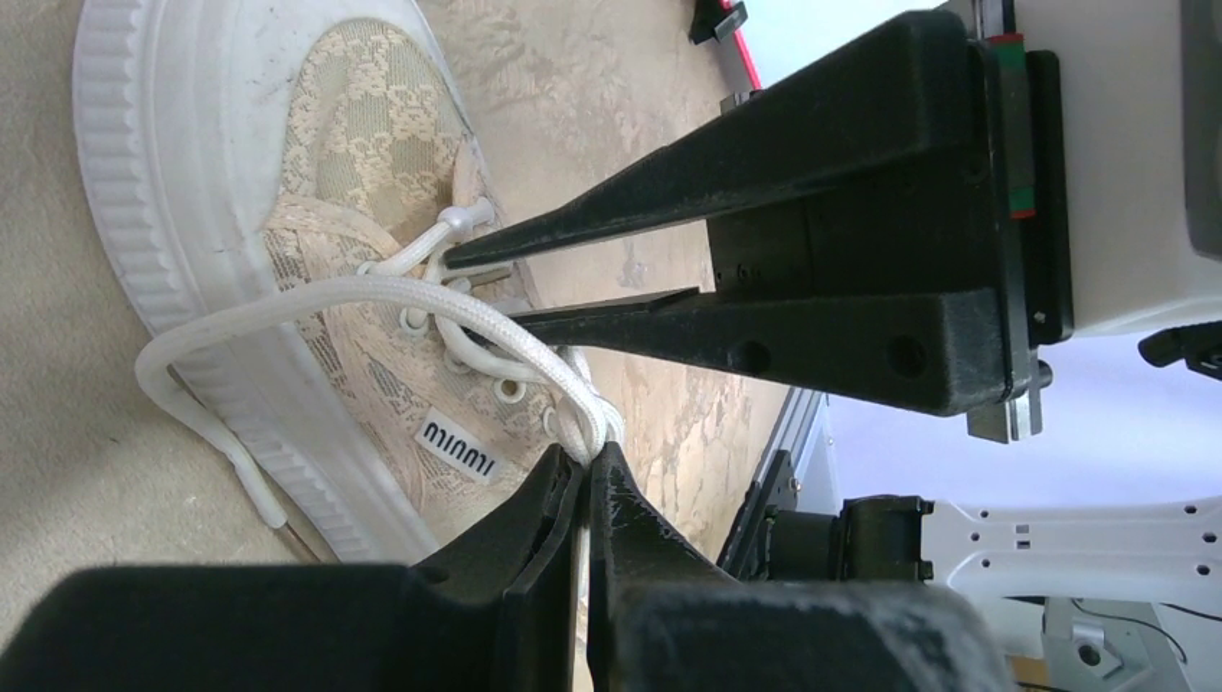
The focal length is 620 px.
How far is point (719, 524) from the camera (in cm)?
48.9
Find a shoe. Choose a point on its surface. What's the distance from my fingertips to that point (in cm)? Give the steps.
Where the fingertips would meet: pixel (587, 457), depth ≈ 14.8 cm
Shoe: pixel (281, 165), depth ≈ 13.6 cm
Forward = object depth - fingertip depth = 13.6 - 14.8 = -1.2 cm
Right of the fingertips ≈ -6.7 cm
Down from the fingertips ≈ -6.6 cm
Distance = √(forward² + right² + down²) = √((-1.2)² + (-6.7)² + (-6.6)²) = 9.5 cm
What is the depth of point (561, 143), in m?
0.310
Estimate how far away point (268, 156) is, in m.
0.133
